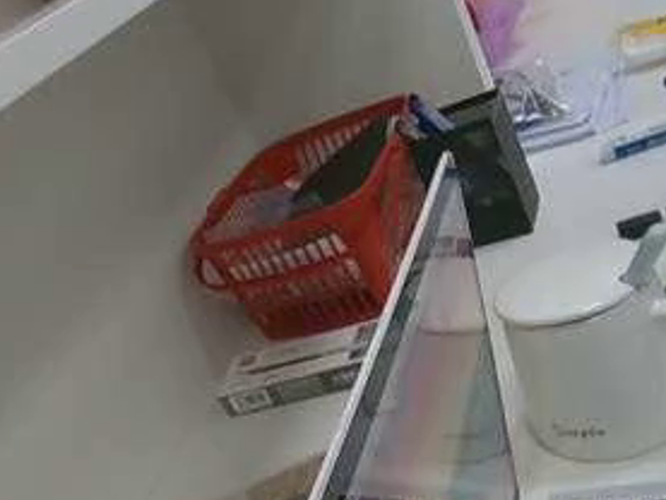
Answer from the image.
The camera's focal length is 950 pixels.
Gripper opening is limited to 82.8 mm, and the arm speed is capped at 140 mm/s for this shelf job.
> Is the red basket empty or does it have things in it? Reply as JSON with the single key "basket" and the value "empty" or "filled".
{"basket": "filled"}
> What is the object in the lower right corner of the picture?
It is a white, mug-like container with a lid.
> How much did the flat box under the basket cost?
Can't tell from the photo.
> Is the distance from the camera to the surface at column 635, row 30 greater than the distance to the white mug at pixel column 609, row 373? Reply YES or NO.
YES.
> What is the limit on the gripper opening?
The gripper opening is limited to 82.8 mm.
